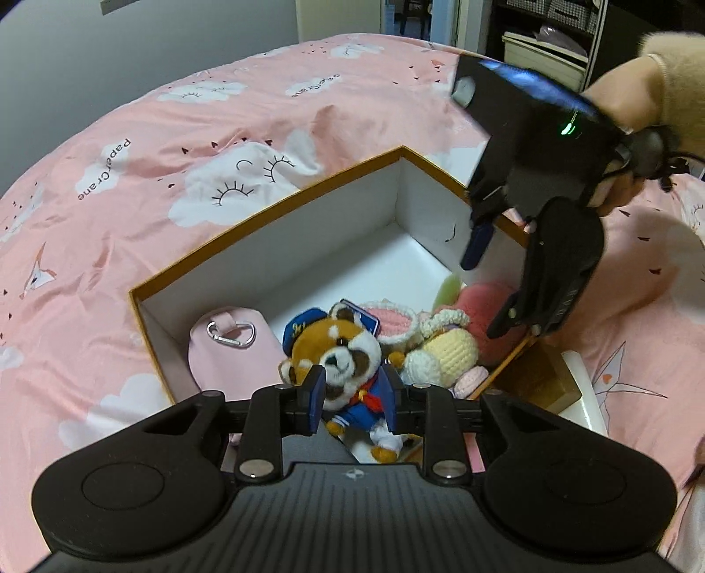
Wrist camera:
### Of the surface at (x=247, y=214) and the surface at (x=206, y=362), which has the smaller depth?
the surface at (x=206, y=362)

### What depth would a depth sensor at the camera report for the surface at (x=593, y=363) (centimetres)?
approximately 27.2 cm

### How far away does the surface at (x=139, y=258) sit from the point where this was shot (centimetres)?
approximately 35.4 cm

### Which is closer to the camera if you compare the surface at (x=340, y=203) and the surface at (x=473, y=231)?
the surface at (x=473, y=231)

### Along the viewing direction, how far away is the surface at (x=581, y=154) (centimetres)?
approximately 10.4 cm

### Could you tell me how far apart the surface at (x=340, y=203) and the surface at (x=593, y=363) really are (centimetres)?
approximately 31.2 cm

### Tell me how far it is between the surface at (x=139, y=258) and the surface at (x=247, y=214). (Unit: centimetres)
approximately 15.6 cm

### The surface at (x=581, y=154) from the surface at (x=206, y=362), distance (centimetres)?
approximately 29.7 cm

